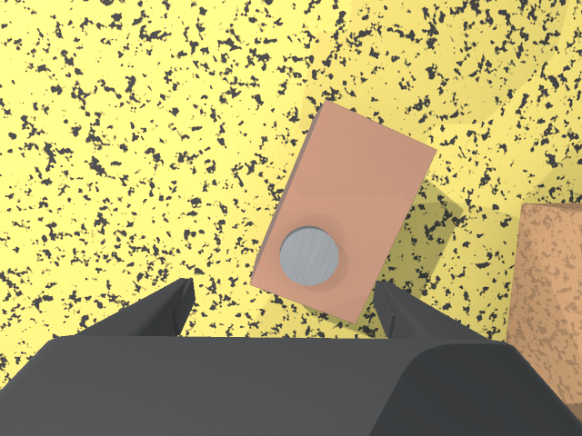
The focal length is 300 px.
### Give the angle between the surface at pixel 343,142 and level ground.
About 0°

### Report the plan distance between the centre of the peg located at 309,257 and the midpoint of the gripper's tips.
About 13 mm

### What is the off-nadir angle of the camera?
About 9°

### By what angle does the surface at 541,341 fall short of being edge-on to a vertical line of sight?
About 0°

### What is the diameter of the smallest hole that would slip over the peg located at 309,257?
About 28 mm

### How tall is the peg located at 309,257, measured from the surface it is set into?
About 7 mm

